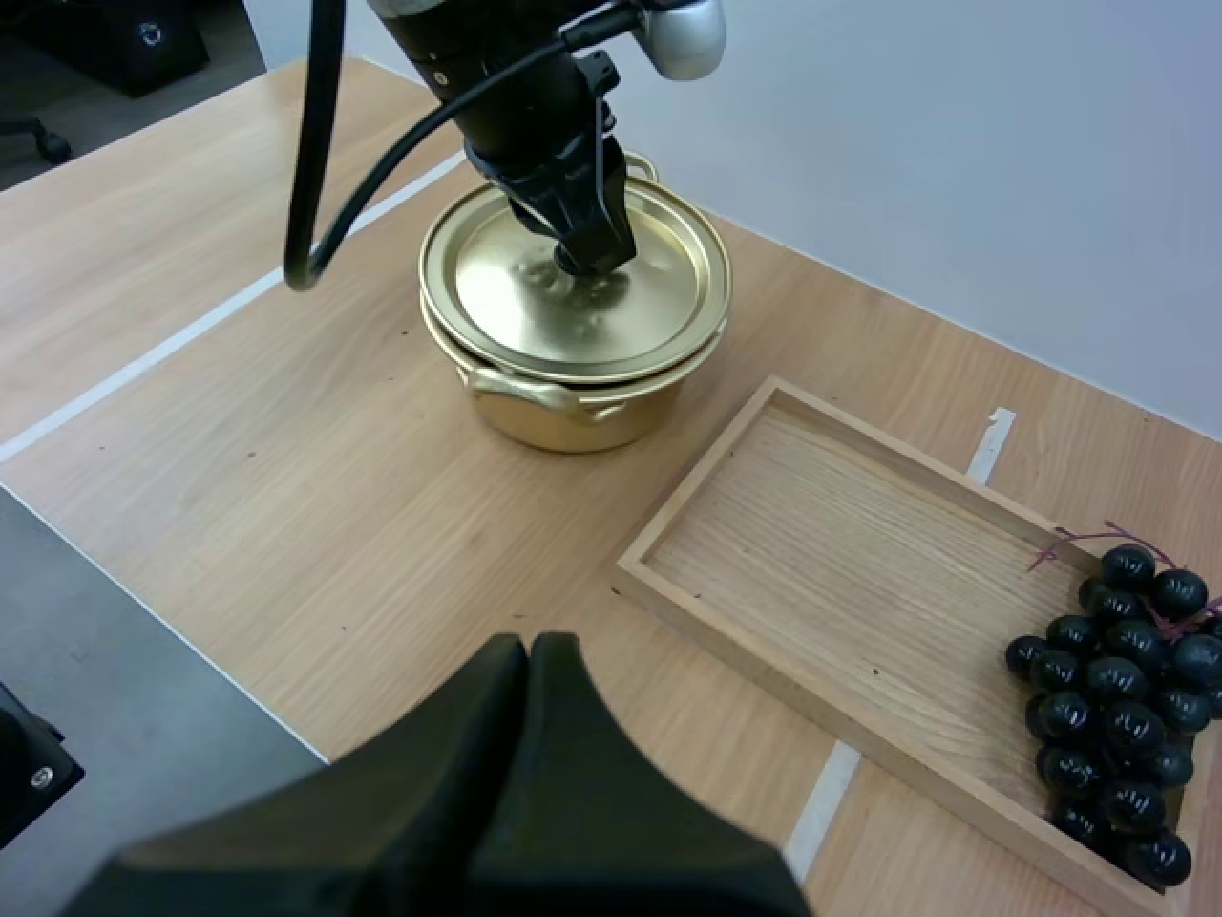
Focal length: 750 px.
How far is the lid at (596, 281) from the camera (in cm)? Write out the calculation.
Real size ≈ 16.5 cm
Edge pixels: (423, 291), (728, 275)
Size in pixels = sqrt((728 - 423)^2 + (291 - 275)^2) = 305 px
Distance = focal length * real size / size in pixels = 750 * 16.5 / 305 = 40.6 cm
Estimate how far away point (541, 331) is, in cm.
37.6
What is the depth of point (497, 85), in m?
0.273
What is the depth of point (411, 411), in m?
0.436
